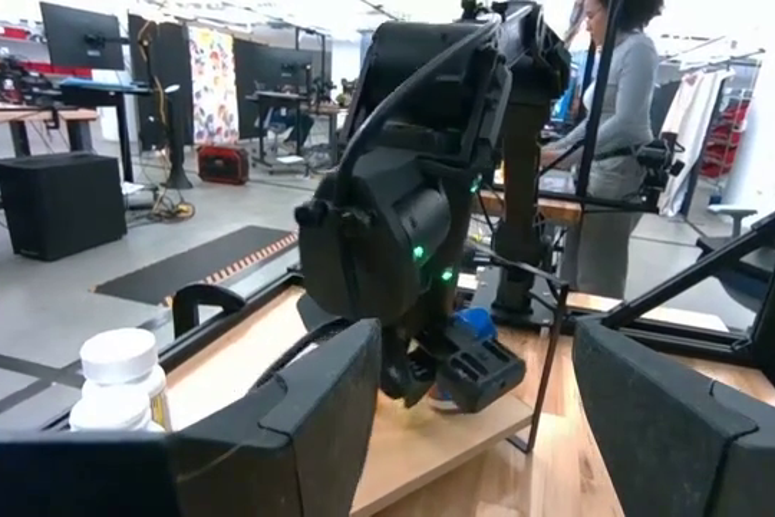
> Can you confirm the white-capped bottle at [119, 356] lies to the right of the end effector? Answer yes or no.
No
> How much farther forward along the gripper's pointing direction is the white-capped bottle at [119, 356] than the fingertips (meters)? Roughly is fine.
0.17 meters
